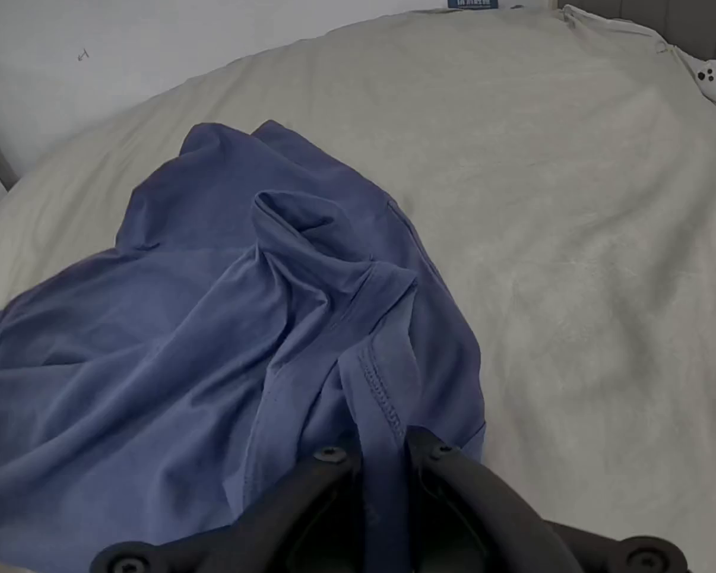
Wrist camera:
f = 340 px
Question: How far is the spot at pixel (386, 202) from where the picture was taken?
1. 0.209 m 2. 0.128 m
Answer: 1. 0.209 m

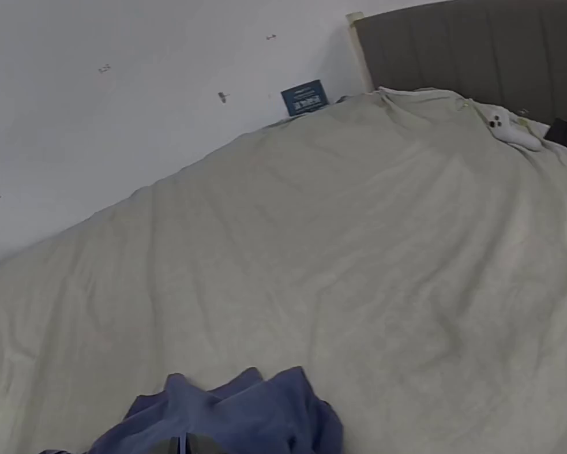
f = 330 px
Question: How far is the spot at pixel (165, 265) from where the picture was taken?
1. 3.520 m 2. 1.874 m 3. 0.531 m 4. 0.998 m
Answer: 3. 0.531 m

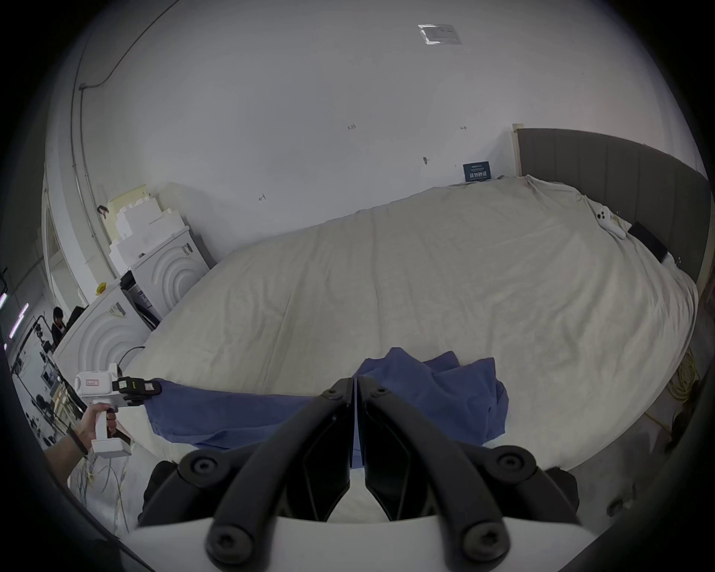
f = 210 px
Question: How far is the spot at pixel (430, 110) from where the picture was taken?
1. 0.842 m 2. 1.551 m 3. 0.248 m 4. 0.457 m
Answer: 1. 0.842 m

